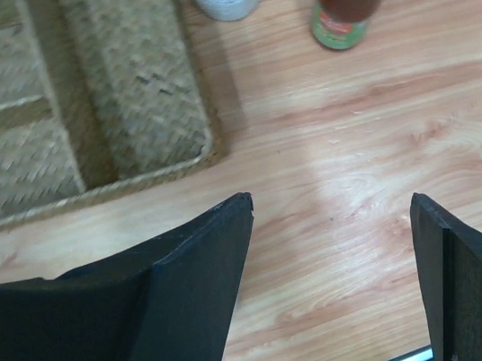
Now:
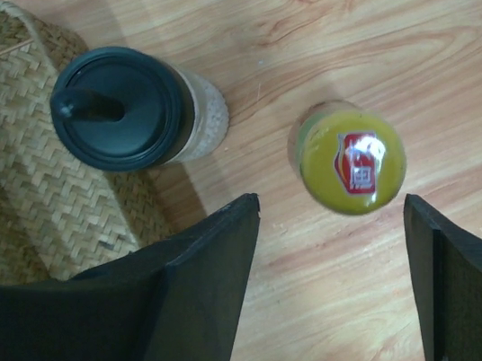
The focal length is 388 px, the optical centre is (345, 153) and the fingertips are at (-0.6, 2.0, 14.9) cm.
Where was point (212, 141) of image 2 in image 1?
[246, 1]
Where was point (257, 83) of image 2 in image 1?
out of view
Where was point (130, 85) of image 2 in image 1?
out of view
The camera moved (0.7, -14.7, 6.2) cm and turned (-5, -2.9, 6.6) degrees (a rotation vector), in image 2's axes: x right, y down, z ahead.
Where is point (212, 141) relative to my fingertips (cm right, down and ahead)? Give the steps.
Same point in image 1: (246, 1)
Lens distortion: small
With the camera's turn undone = (246, 1) rotated by (5, 2.9, -6.6) degrees = (244, -25)
Parallax in y = -25 − 141 = -166 px
Pixels from centre = -25 − 153 = -178 px
Depth = (focal length × move down − pixels from centre × move ahead) / parallax = (388 × (-14.7) − (-178) × 6.2) / (-166) = (-5703.6 − (-1103.6)) / (-166) = -4600 / (-166) = 27.7 cm
Right of the camera = (x − centre x) × depth / focal length = (212 − 345) × 27.7 / 388 = -9.5 cm
Down from the camera = (y − centre y) × depth / focal length = (141 − 153) × 27.7 / 388 = -0.9 cm
Offset = (right, down, depth) − fingertips = (-9.5, -0.9, 27.7) − (-0.6, 2.0, 14.9) = (-8.9, -2.9, 12.8) cm
Between the fingers? no
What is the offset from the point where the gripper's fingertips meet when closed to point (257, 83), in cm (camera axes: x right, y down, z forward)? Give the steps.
Same point in image 1: out of view, so can't triangulate
Depth by eye ≈ 29.8 cm
Right of the camera = (x − centre x) × depth / focal length = (257 − 345) × 29.8 / 388 = -6.8 cm
Down from the camera = (y − centre y) × depth / focal length = (83 − 153) × 29.8 / 388 = -5.4 cm
Offset = (right, down, depth) − fingertips = (-6.8, -5.4, 29.8) − (-0.6, 2.0, 14.9) = (-6.2, -7.4, 14.9) cm
Between the fingers? no
